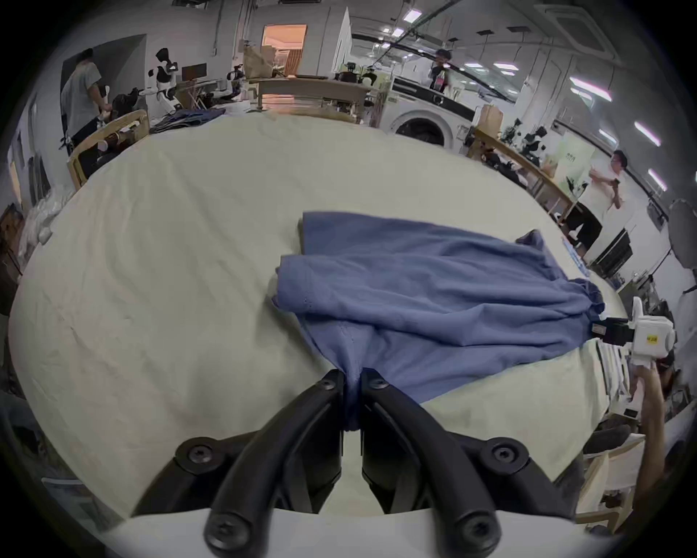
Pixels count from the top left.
Measured from the camera, the spot at pixel x=514, y=182 is 288.5cm away.
Between the spot at pixel x=216, y=207 and the spot at pixel x=304, y=273, the nearer to the camera turns out to be the spot at pixel x=304, y=273.
In camera coordinates, the spot at pixel x=400, y=239 has a depth of 24.8cm.
From the lens, the spot at pixel x=224, y=399 is about 11.9cm away.
Along the camera's viewing axis, the spot at pixel x=505, y=193 is 61.0cm out.
